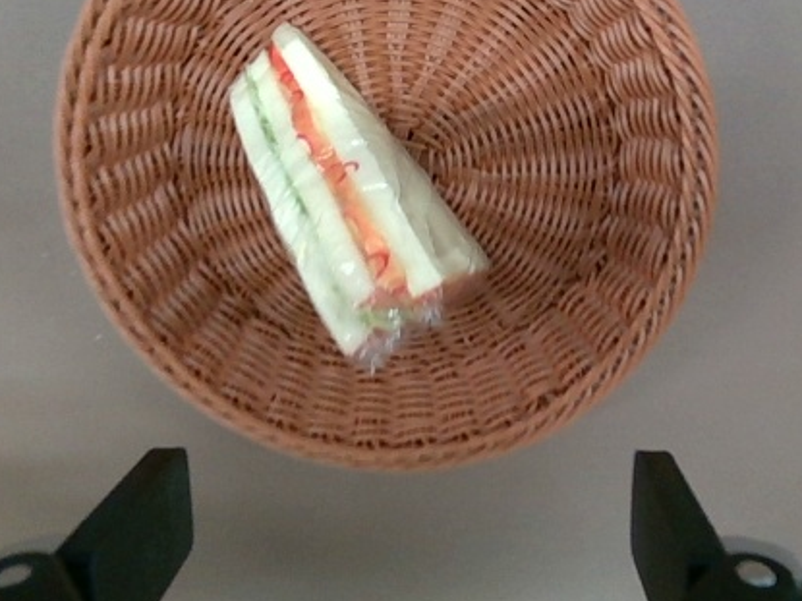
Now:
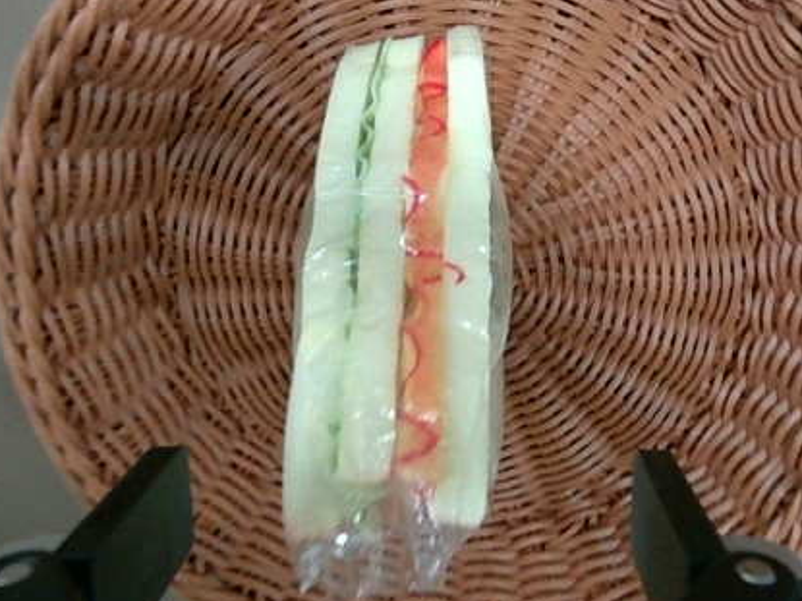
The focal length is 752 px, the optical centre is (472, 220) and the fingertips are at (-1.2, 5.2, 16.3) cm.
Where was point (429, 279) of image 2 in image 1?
[340, 178]
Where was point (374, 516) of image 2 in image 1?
[384, 315]
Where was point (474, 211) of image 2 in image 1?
[340, 126]
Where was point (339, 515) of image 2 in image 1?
[366, 326]
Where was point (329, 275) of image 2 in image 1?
[289, 215]
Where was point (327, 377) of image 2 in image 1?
[317, 266]
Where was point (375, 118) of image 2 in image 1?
[266, 116]
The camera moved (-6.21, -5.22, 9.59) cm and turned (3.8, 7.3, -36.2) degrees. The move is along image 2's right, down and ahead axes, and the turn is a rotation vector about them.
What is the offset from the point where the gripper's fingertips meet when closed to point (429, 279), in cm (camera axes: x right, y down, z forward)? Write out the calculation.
In image 1: (340, 178)
Lens distortion: small
With the camera's turn undone = (340, 178) rotated by (-3.8, -7.3, 36.2) degrees = (282, 123)
Disparity in y = 123 − 279 = -156 px
Pixels from centre = 123 − 220 = -97 px
Depth = (focal length × move down − pixels from centre × move ahead) / disparity = (752 × (-5.22) − (-97) × 9.59) / (-156) = (-3925.44 − (-930.23)) / (-156) = -2995.21 / (-156) = 19.2 cm
Right of the camera = (x − centre x) × depth / focal length = (429 − 472) × 19.2 / 752 = -1.1 cm
Down from the camera = (y − centre y) × depth / focal length = (279 − 220) × 19.2 / 752 = 1.5 cm
Offset = (right, down, depth) − fingertips = (-1.1, 1.5, 19.2) − (-1.2, 5.2, 16.3) = (0.1, -3.7, 2.9) cm
Between the fingers? no
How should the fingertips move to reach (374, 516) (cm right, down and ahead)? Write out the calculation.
In image 1: (384, 315)
Lens distortion: small
With the camera's turn undone = (384, 315) rotated by (-3.8, -7.3, 36.2) degrees = (234, 263)
Disparity in y = 263 − 516 = -253 px
Pixels from centre = 263 − 220 = 43 px
Depth = (focal length × move down − pixels from centre × move ahead) / disparity = (752 × (-5.22) − 43 × 9.59) / (-253) = (-3925.44 − 412.37) / (-253) = -4337.81 / (-253) = 17.1 cm
Right of the camera = (x − centre x) × depth / focal length = (374 − 472) × 17.1 / 752 = -2.2 cm
Down from the camera = (y − centre y) × depth / focal length = (516 − 220) × 17.1 / 752 = 6.7 cm
Offset = (right, down, depth) − fingertips = (-2.2, 6.7, 17.1) − (-1.2, 5.2, 16.3) = (-1.0, 1.5, 0.8) cm
Between the fingers? maybe
